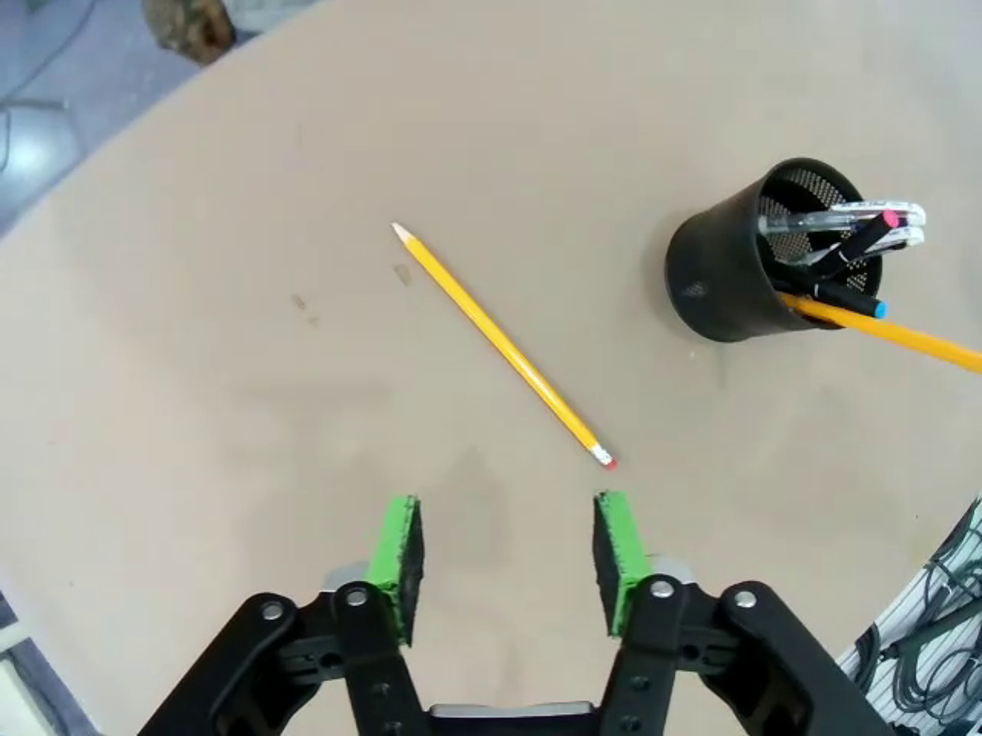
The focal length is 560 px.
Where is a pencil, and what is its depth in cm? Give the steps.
Position in the image: (410, 241)
Edges: (394, 222), (613, 466)
Span in the image = √((613 - 394)² + (466 - 222)²) = 328 px
Physical span ≈ 18.0 cm
Distance = focal length · physical span / span in the image = 560 · 18.0 / 328 = 30.7 cm
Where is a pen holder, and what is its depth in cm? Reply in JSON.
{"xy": [721, 292], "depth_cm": 25.6}
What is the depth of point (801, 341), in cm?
32.1
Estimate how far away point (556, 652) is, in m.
0.304
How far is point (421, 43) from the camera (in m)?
0.297
